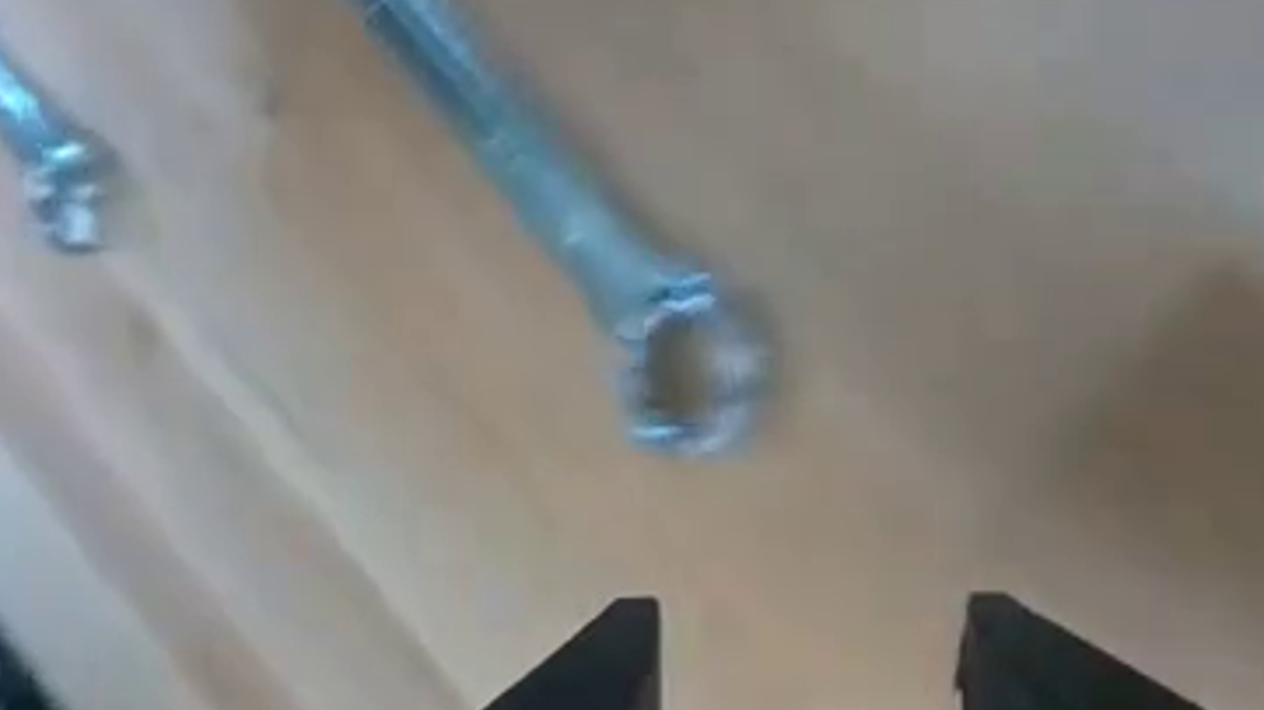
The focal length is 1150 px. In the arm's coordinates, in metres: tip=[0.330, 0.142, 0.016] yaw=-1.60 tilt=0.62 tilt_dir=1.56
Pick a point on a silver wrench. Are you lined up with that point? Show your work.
Silver wrench: at (68, 162)
Spot straight below the gripper: (978, 555)
Offset right in the image ≈ -0.181 m
Offset up in the image ≈ 0.031 m
Image right, in the arm's axes = (cos(yaw), sin(yaw)) = (cos(-1.60), sin(-1.60)) = (-0.029, -1.000)
Image up, in the arm's axes = (-sin(yaw), cos(yaw)) = (1.000, -0.029)
Move = offset right × image right + offset up × image up = -0.181 × (-0.029, -1.000) + 0.031 × (1.000, -0.029) = (0.036, 0.180) m
Target = tip + move = (0.330, 0.142) + (0.036, 0.180) = (0.366, 0.322) m
Distance to move = √(0.036² + 0.180²) = 0.184 m
Lined up (within 0.02 m)? 0.184 ≥ 0.02, so no
